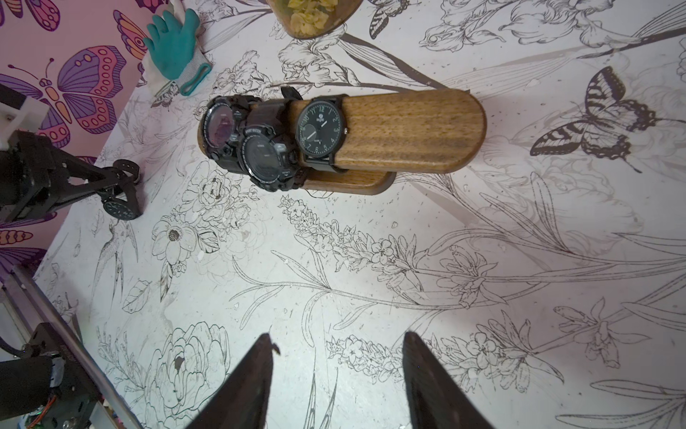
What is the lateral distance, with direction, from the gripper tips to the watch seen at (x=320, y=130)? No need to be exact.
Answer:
Left by 14mm
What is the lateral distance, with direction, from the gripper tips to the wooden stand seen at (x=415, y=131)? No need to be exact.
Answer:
Right by 50mm
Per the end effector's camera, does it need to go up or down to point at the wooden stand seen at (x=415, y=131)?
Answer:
Up
